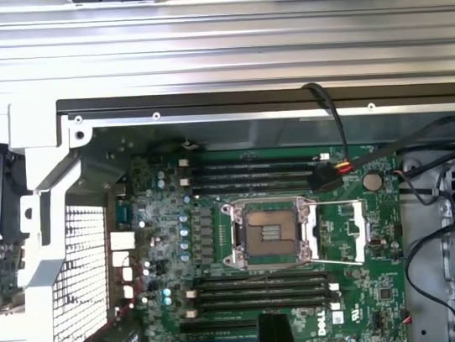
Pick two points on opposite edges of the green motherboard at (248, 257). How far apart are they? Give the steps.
Actual size ≈ 28.5 cm
Opposite edges: (138, 261), (401, 253)
Size in pixels = √((401 - 138)² + (261 - 253)²) = 263 px
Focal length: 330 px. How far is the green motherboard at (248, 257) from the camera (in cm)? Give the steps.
Distance = focal length × actual size / size in pixels = 330 × 28.5 / 263 = 35.8 cm
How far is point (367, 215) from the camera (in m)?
0.360
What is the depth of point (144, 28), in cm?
38.6
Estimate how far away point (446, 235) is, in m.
0.363
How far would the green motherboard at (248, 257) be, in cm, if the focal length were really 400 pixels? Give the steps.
Distance = focal length × actual size / size in pixels = 400 × 28.5 / 263 = 43.3 cm
